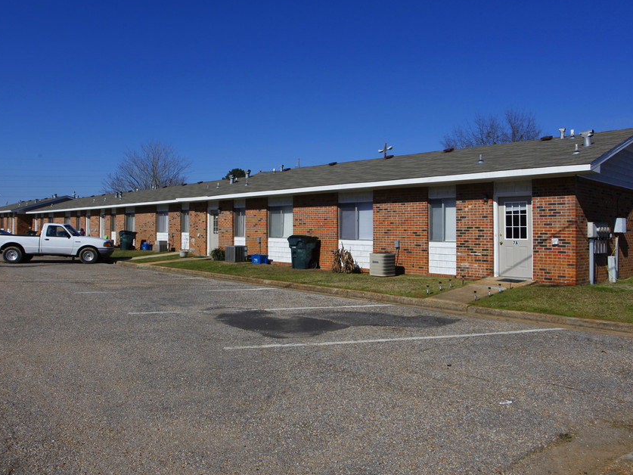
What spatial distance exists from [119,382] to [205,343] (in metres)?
1.90

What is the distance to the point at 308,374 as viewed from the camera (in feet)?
19.6

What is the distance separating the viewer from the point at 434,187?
15722 mm

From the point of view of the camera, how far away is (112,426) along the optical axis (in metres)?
4.46

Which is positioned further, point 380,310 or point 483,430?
point 380,310

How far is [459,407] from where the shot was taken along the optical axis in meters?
4.97

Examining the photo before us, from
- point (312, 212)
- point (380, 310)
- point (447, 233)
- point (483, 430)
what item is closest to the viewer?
point (483, 430)

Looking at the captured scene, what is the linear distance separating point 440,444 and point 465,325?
5089mm

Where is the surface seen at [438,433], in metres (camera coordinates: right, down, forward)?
(1.03, 1.66, 4.36)

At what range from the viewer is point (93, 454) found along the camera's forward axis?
394 cm

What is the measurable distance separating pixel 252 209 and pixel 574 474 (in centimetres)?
1970

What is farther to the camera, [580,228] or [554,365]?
[580,228]

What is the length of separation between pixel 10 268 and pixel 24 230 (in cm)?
3621

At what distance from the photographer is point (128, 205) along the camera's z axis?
3310 centimetres

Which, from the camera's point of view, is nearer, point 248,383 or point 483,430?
point 483,430

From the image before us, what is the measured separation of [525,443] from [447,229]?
1169 cm

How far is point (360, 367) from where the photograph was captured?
6.31 m

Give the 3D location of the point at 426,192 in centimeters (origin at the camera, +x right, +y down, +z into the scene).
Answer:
(344, -140, 1590)

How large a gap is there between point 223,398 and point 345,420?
1314 millimetres

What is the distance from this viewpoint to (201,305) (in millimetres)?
11311

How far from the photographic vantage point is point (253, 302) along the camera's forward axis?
11.8 m

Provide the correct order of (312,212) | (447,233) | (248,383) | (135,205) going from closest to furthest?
(248,383) → (447,233) → (312,212) → (135,205)

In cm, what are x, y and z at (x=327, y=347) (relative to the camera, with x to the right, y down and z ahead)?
(15, 157, 730)
